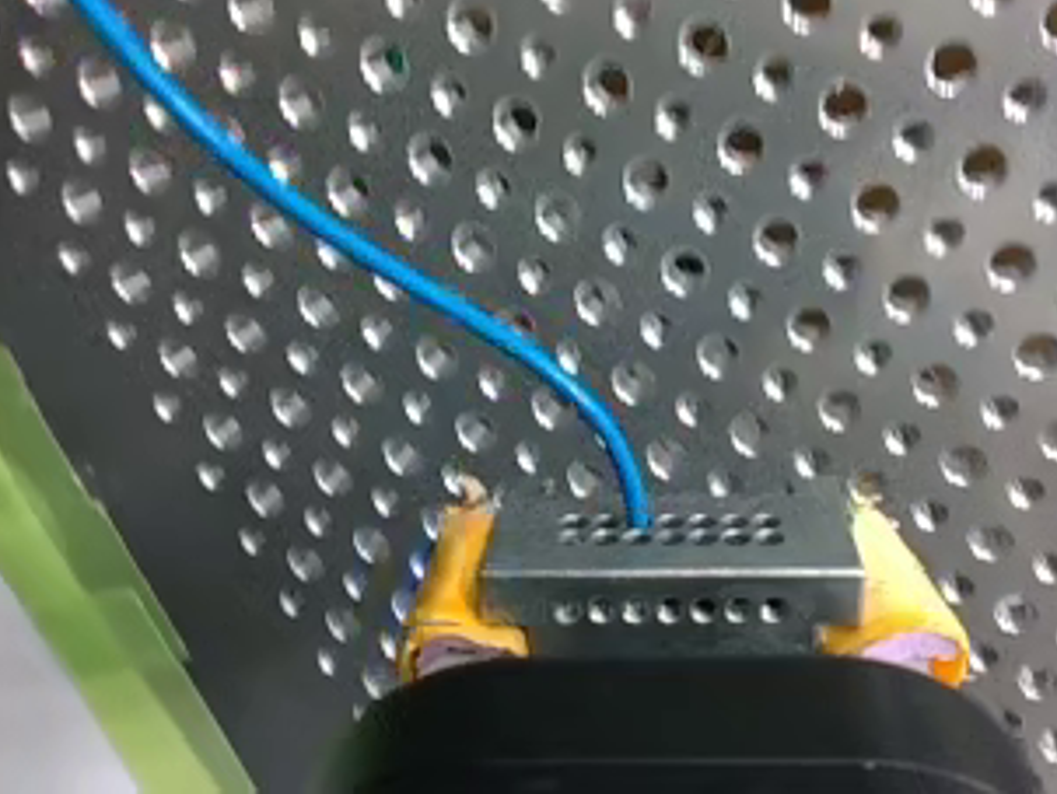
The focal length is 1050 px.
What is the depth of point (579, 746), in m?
0.077
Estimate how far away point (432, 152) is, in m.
0.216
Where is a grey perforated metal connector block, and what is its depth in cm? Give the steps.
Location: (722, 582)
Opposite edges: (483, 580), (858, 566)
Size in the image = √((858 − 483)² + (580 − 566)²) = 375 px
Actual size ≈ 3.9 cm
Distance from the camera = focal length × actual size ÷ size in the image = 1050 × 3.9 ÷ 375 = 10.9 cm
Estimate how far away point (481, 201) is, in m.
0.216
